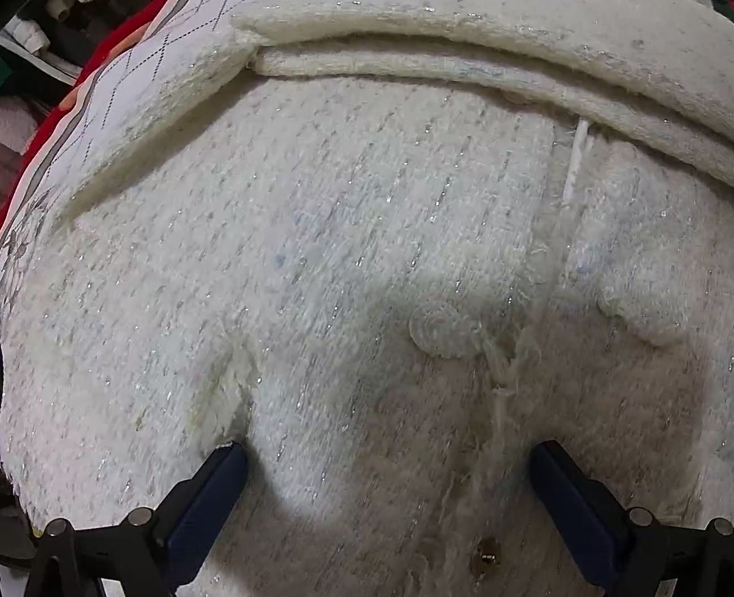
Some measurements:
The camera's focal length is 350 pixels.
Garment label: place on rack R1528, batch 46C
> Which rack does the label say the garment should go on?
The label says it should go on rack R1528.
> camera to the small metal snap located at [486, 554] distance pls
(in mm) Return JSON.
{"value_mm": 82}
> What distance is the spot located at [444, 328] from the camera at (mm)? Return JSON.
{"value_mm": 103}
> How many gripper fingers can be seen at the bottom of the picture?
Two gripper fingers can be seen.
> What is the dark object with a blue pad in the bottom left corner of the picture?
It is one of the gripper's fingers.
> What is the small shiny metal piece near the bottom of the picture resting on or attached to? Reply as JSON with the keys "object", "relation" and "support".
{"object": "small shiny metal piece", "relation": "on", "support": "cream fabric"}
